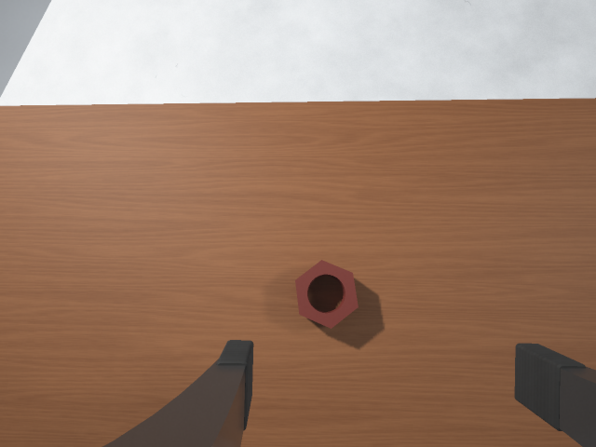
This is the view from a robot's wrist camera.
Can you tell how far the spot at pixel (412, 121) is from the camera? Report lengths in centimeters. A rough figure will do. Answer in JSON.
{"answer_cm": 27}
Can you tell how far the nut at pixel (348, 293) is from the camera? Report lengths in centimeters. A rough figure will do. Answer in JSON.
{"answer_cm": 22}
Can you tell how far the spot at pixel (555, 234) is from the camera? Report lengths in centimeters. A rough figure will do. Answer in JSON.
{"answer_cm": 25}
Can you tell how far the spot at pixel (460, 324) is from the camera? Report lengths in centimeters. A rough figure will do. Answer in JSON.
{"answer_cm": 24}
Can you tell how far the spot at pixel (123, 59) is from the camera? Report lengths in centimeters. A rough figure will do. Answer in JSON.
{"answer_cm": 29}
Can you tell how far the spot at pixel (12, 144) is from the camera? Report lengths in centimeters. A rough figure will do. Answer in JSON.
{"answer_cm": 28}
